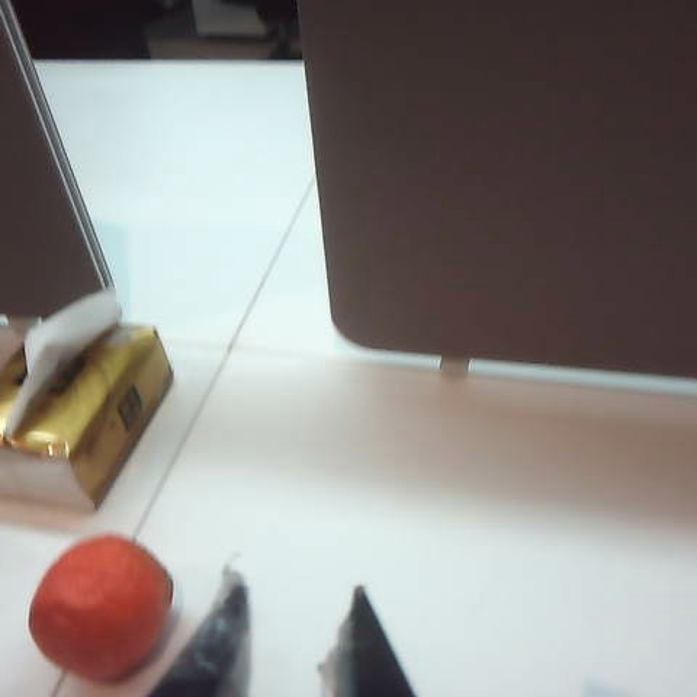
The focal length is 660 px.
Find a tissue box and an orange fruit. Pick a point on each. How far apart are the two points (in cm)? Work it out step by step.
Tissue box: at (63, 458), depth ≈ 43.0 cm
Orange fruit: at (102, 603), depth ≈ 34.1 cm
Gap in the image plane ≈ 8.5 cm
Depth gap = 43.0 − 34.1 = 8.9 cm
Straight-line distance = √(gap in the image plane² + depth gap²) = √(8.5² + 8.9²) = 12.3 cm
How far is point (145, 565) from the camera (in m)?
0.365
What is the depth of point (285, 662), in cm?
37.8
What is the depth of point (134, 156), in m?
0.918
